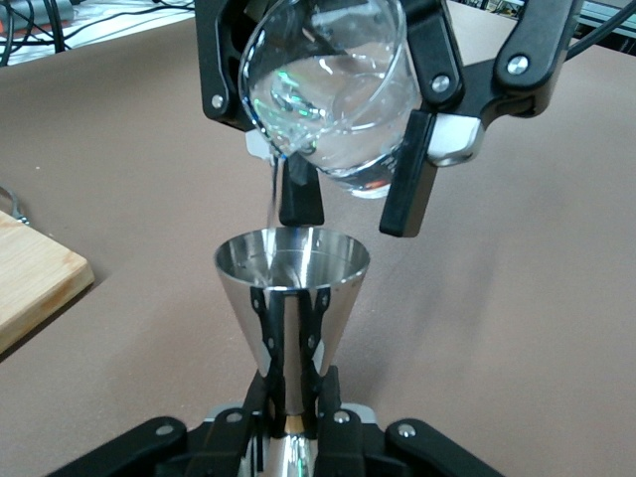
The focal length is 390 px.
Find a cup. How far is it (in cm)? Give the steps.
Location: (330, 93)
Endpoints: (241, 98), (419, 98)
Span in the image = 419 − 241 = 178 px
Actual span ≈ 6.1 cm
Distance from the camera = focal length × actual span / span in the image = 390 × 6.1 / 178 = 13.4 cm
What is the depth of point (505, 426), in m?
0.21
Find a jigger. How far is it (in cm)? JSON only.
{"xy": [292, 280], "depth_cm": 13.3}
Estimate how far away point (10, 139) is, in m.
0.32
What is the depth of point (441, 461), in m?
0.10
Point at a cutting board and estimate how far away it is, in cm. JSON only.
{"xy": [43, 273], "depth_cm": 21.3}
